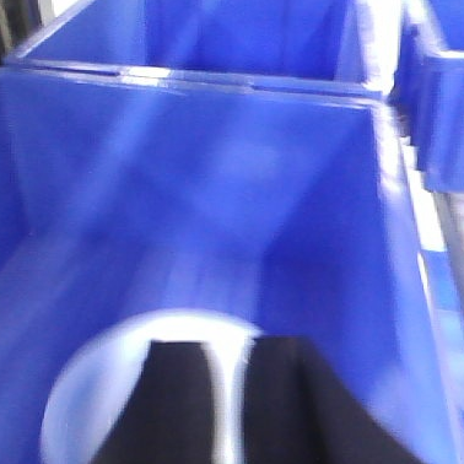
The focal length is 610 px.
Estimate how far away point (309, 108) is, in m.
0.51
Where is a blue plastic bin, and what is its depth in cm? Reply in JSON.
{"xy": [282, 28], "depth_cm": 95.0}
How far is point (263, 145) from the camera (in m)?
0.53
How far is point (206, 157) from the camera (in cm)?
54.8
